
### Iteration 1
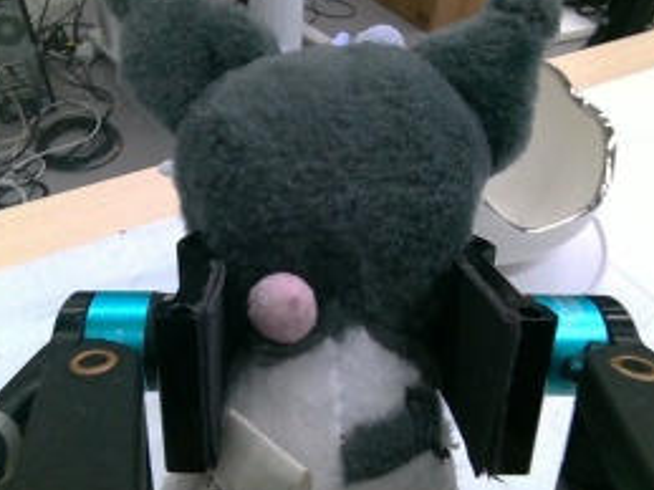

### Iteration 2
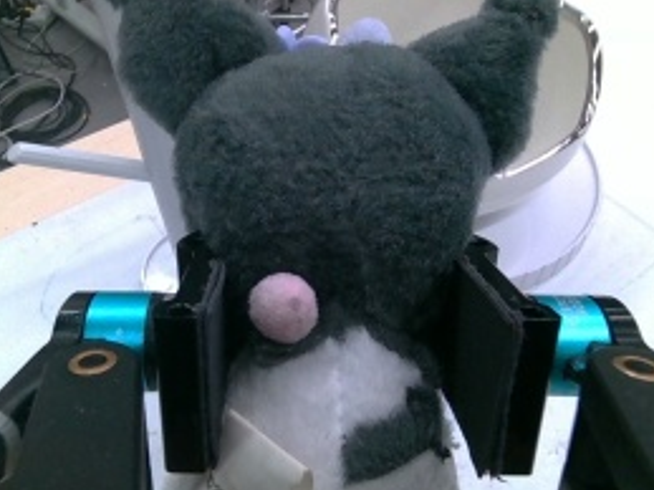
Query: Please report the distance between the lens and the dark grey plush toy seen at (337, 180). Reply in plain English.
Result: Its depth is about 8.1cm.
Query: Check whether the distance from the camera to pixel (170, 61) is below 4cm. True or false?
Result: False
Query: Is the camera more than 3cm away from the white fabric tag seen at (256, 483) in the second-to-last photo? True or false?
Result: True
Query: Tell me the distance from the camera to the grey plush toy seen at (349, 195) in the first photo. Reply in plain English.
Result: Maybe 8.1cm.
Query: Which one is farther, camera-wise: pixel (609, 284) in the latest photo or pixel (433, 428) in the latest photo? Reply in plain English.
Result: It's pixel (609, 284) in the latest photo.
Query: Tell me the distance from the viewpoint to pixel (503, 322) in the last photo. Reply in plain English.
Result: Around 7.7cm.
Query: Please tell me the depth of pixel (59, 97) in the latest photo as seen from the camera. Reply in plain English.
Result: Looks like 136.1cm.
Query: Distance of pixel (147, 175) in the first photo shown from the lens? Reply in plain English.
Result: Pixel (147, 175) in the first photo shown sits about 41.4cm away.
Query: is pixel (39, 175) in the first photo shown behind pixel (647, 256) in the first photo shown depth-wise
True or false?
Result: True
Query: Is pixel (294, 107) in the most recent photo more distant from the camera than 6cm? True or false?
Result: True
